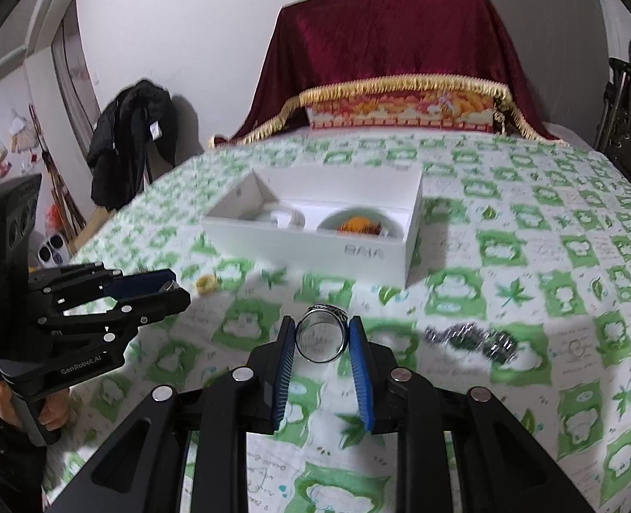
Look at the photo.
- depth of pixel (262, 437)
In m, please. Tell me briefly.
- Seen from the camera, pixel (262, 437) lies at a depth of 0.120 m.
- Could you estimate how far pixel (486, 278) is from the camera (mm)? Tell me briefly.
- The distance from the camera to pixel (486, 278) is 163 mm.
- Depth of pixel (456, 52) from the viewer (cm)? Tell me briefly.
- Relative to the camera, pixel (456, 52) sits at a depth of 30.8 cm.
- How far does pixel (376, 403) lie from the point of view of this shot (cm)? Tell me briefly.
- In this image, the depth of pixel (376, 403) is roughly 6.6 cm.
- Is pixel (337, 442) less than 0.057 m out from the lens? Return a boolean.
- False
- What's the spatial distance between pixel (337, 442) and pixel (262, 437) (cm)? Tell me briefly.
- The direct distance between pixel (337, 442) and pixel (262, 437) works out to 4.2 cm.
